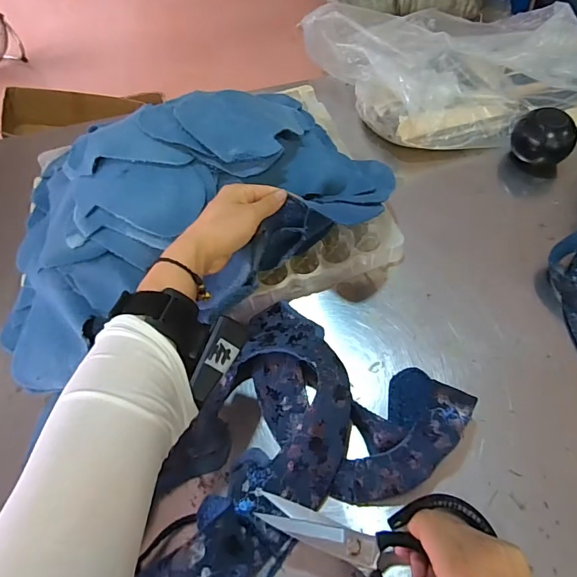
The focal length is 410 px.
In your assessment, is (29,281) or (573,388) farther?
(29,281)

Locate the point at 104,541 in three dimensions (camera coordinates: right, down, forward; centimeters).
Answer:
(-9.2, 12.5, 23.6)

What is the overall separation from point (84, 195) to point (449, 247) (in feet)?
1.431

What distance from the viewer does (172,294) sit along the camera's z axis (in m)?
0.322

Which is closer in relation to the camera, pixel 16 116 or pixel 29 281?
pixel 29 281

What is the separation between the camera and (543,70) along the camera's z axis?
58.0 centimetres

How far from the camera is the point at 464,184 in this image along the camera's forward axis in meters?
0.568

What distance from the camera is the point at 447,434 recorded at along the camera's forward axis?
35.7cm

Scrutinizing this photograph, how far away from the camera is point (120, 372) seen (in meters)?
0.273

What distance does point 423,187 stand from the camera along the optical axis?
56.9 centimetres

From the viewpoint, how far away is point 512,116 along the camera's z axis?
570mm

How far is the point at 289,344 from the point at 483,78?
0.540 metres

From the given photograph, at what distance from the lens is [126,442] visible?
0.831ft

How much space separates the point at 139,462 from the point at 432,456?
0.233 metres

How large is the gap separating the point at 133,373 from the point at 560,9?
842 millimetres

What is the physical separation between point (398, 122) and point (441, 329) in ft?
0.998

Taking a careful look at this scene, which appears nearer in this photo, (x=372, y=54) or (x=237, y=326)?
(x=237, y=326)

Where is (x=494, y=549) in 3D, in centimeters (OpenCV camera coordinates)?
(15.2, 18.8, 31.6)

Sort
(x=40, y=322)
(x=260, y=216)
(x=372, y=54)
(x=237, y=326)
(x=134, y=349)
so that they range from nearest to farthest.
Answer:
(x=134, y=349)
(x=237, y=326)
(x=260, y=216)
(x=40, y=322)
(x=372, y=54)

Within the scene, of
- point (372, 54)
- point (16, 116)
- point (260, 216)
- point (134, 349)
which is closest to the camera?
point (134, 349)

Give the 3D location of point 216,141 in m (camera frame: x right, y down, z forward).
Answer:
(-0.077, -0.161, 0.430)

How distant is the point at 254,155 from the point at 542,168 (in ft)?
1.421

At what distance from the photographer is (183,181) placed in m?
0.423
